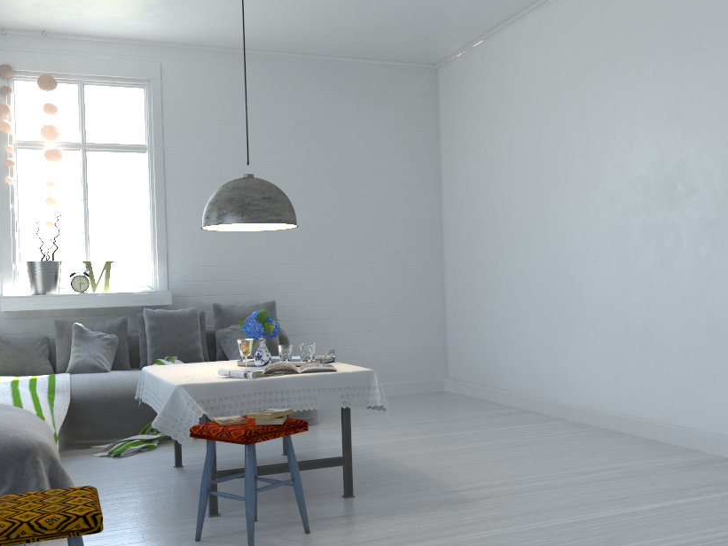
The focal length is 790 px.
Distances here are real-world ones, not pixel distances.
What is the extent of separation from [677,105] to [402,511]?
3.43 metres

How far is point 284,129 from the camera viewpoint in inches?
326

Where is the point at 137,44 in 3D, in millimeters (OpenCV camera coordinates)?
(-2213, -2234, 7771)

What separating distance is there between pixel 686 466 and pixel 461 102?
15.6 feet

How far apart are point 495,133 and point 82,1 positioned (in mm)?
3932

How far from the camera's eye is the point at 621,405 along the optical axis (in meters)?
6.11

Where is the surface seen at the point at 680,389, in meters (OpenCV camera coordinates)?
(2.24, 0.82, 5.51)

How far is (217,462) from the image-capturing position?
18.1 ft

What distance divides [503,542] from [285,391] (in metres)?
1.40

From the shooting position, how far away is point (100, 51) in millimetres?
7643

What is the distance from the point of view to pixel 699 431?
5341 millimetres

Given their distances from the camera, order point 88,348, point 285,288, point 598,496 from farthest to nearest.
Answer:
point 285,288 → point 88,348 → point 598,496

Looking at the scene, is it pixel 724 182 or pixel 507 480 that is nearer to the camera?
pixel 507 480

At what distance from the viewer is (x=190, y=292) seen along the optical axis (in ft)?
25.8

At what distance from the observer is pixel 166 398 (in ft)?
14.2

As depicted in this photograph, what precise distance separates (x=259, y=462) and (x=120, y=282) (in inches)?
120

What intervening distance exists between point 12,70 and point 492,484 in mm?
5786

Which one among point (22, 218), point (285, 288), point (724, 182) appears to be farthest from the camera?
point (285, 288)

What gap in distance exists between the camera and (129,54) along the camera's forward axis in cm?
775

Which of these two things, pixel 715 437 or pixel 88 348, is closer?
pixel 715 437

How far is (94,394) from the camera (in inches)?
246

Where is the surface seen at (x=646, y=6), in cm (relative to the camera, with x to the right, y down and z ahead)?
(207, -195, 576)

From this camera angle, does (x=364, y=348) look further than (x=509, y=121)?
Yes
